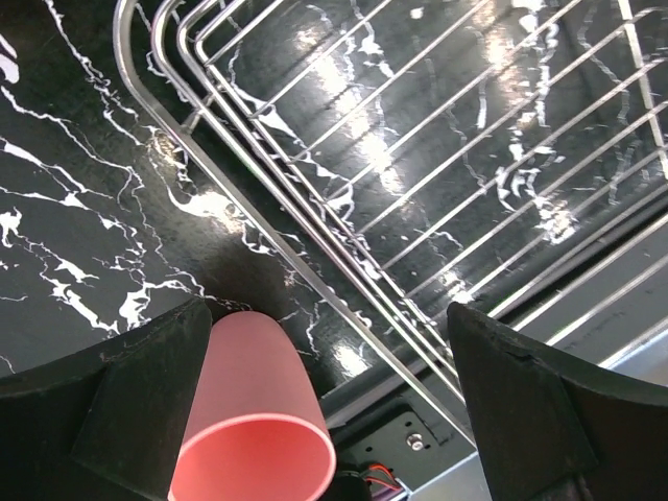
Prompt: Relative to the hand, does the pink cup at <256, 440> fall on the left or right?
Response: left

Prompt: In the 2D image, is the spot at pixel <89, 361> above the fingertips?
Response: no

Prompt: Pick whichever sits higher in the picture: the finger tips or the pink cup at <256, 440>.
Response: the finger tips

